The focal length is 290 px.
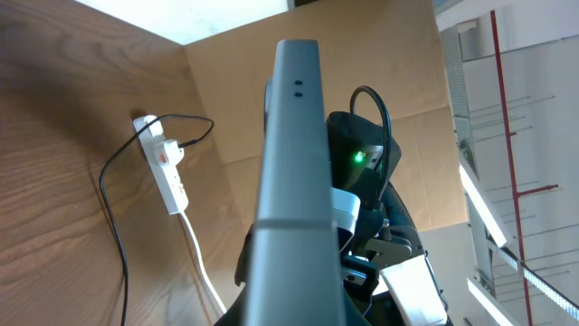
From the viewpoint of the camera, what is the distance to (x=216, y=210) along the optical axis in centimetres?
88.1

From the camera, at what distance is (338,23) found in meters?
0.897

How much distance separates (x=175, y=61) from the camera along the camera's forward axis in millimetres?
856

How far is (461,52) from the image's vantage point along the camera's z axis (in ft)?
10.430

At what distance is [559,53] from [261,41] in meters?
3.544

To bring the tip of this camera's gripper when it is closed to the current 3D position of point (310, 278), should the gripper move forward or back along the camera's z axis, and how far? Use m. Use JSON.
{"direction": "back", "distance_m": 0.035}

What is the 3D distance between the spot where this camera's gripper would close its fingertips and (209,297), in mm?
693

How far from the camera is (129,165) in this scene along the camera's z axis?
52.3 cm

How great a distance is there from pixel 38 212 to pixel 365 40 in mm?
881

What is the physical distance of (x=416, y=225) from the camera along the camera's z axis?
1022mm

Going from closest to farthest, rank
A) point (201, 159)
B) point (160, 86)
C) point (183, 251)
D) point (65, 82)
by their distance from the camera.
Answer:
1. point (65, 82)
2. point (183, 251)
3. point (160, 86)
4. point (201, 159)

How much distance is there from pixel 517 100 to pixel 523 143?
0.473 m

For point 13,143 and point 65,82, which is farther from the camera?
point 65,82

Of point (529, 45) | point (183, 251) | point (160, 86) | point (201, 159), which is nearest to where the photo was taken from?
point (183, 251)

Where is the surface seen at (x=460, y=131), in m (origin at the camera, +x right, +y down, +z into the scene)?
(1.971, -0.372, 3.425)

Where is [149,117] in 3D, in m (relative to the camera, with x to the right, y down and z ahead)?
(-0.282, -0.092, 0.580)

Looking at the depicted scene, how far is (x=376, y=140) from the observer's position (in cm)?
25.4

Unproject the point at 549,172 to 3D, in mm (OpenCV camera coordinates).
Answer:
(2844, 99, 3209)

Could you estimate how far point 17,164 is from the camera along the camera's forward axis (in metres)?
0.326

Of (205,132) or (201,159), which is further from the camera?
(205,132)

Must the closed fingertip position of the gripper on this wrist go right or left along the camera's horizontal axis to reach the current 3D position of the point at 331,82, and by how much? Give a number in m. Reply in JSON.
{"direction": "right", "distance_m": 0.128}

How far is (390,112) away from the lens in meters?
0.944

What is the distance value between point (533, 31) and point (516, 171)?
1447mm

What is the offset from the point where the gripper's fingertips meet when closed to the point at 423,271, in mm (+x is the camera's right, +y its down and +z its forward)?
(146, 85, 226)

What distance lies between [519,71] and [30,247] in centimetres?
394.1

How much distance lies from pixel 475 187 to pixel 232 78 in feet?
10.011

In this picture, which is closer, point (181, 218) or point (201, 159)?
point (181, 218)
